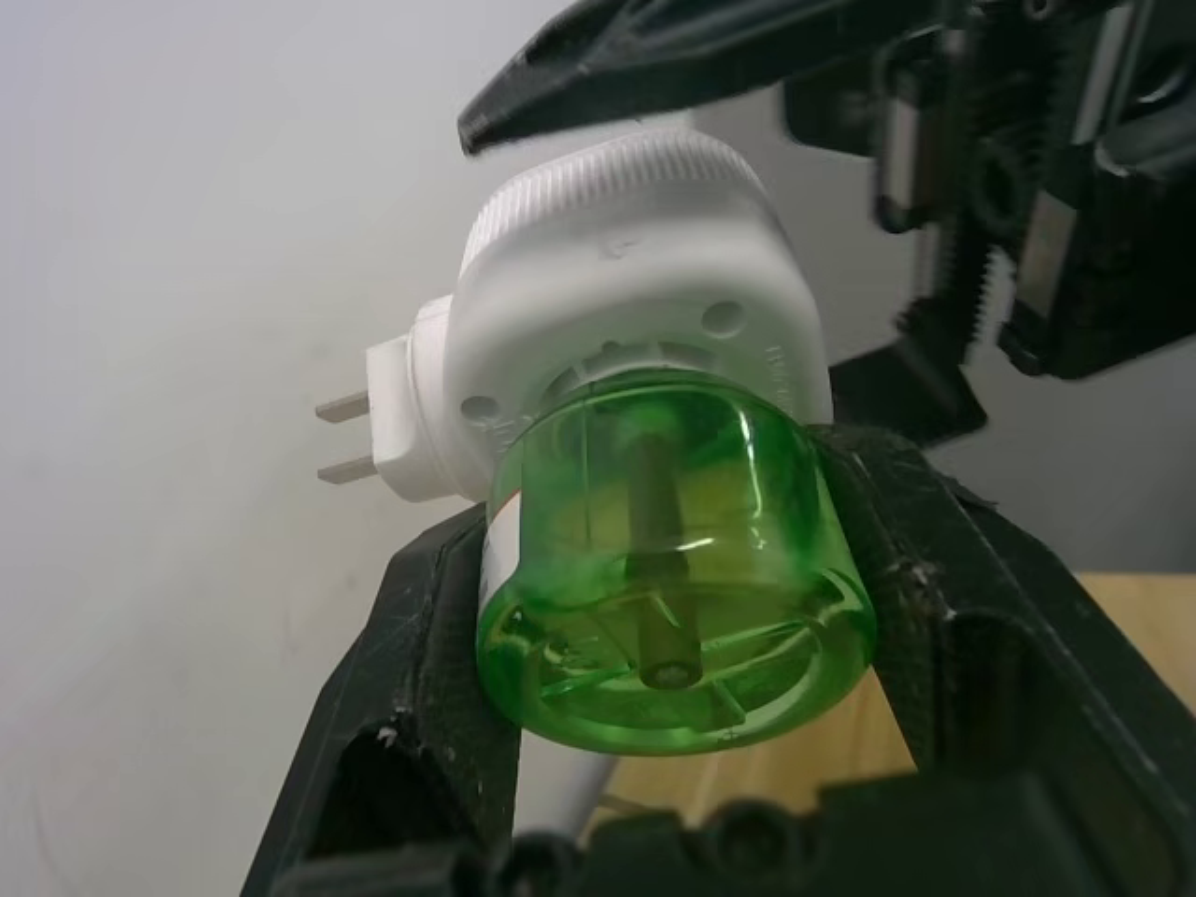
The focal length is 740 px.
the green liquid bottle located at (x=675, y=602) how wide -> 3.7 cm
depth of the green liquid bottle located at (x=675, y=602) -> 6.9 cm
